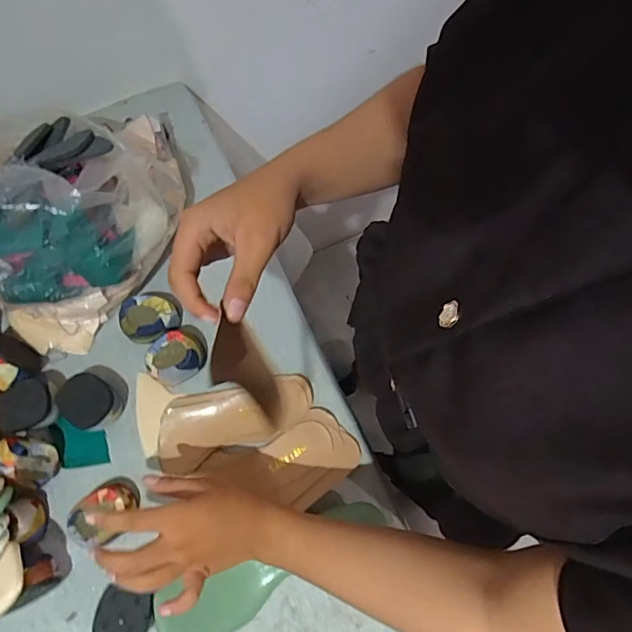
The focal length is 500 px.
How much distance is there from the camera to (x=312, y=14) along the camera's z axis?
2.235 feet

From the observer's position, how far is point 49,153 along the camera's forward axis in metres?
0.50

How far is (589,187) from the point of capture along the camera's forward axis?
0.672 ft

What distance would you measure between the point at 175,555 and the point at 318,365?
238 mm

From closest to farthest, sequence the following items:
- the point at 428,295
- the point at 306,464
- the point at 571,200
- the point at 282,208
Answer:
the point at 571,200, the point at 428,295, the point at 282,208, the point at 306,464

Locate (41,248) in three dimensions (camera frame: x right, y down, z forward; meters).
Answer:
(-0.254, -0.063, 0.464)

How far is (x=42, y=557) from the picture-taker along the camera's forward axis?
48.8 cm

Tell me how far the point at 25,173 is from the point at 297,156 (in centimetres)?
26.1

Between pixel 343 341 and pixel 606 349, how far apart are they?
3.810 feet

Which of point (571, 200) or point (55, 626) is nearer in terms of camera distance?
point (571, 200)

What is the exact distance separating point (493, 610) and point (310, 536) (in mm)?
141

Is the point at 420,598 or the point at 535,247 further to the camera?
the point at 420,598

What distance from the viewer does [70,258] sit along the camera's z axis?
1.571ft

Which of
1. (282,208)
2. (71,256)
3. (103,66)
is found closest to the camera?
(282,208)

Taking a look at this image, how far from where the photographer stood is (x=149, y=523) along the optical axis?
16.19 inches

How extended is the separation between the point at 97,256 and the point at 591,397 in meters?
0.45

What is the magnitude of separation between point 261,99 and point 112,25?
10.39 inches

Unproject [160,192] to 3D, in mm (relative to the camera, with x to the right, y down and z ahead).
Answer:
(-173, -138, 558)

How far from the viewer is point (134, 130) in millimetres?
599

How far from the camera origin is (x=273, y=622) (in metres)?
0.49

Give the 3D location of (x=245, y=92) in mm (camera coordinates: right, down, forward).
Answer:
(-110, -349, 784)

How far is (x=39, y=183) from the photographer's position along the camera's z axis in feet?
1.45

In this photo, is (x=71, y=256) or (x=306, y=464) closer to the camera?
(x=71, y=256)
